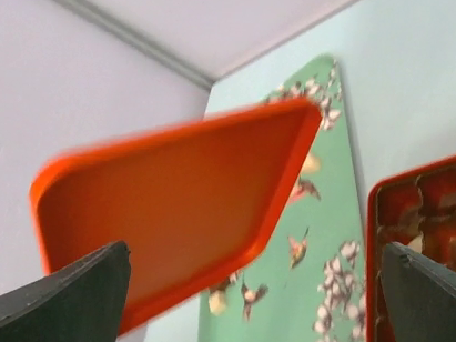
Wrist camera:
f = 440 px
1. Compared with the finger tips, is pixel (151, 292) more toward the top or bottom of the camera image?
Pixel (151, 292) is closer to the bottom edge than the finger tips.
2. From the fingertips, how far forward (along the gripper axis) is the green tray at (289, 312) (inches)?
The green tray at (289, 312): 6.0 in.
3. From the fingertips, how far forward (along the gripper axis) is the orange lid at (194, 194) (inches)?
The orange lid at (194, 194): 3.6 in.
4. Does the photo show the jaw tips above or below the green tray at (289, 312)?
In the photo, the jaw tips are above the green tray at (289, 312).
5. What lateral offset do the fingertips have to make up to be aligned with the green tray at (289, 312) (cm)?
About 3.9 cm to the right, I think.
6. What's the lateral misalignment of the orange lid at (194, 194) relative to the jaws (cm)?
Estimate: 3.7 cm to the left.
